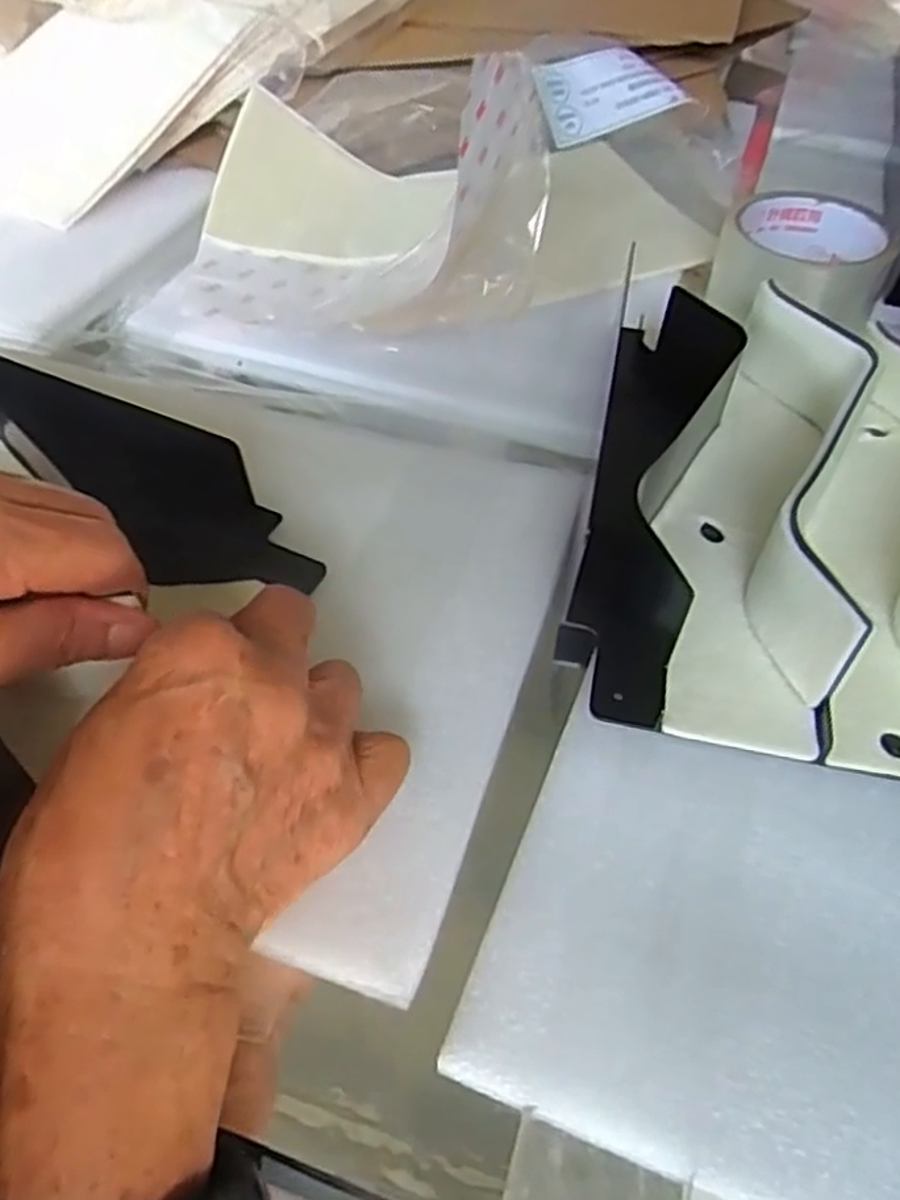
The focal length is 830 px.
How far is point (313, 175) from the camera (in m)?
0.517
